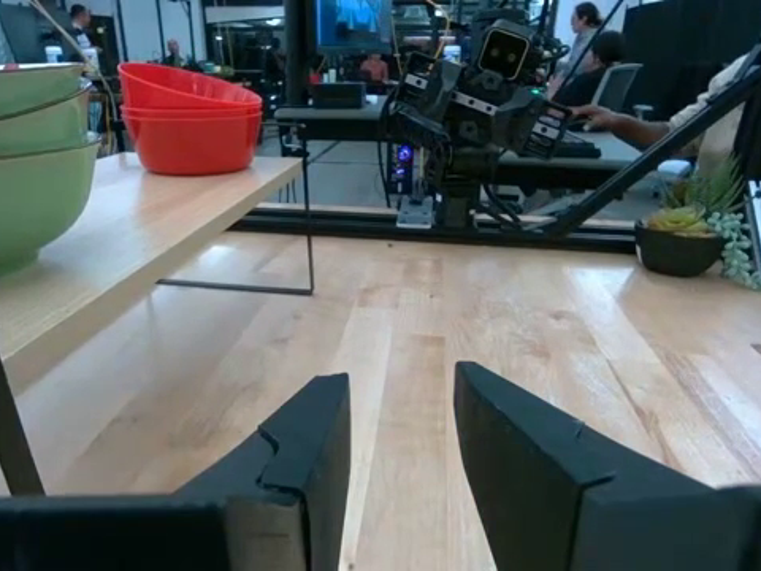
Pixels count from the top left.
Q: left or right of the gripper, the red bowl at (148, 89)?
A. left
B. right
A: A
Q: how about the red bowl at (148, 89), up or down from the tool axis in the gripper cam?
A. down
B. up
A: B
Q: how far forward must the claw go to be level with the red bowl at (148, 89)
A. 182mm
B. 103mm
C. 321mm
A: C
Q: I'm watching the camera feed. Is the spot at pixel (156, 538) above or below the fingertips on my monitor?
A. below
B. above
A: A
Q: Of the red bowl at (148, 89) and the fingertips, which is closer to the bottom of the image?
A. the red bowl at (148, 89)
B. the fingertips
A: B
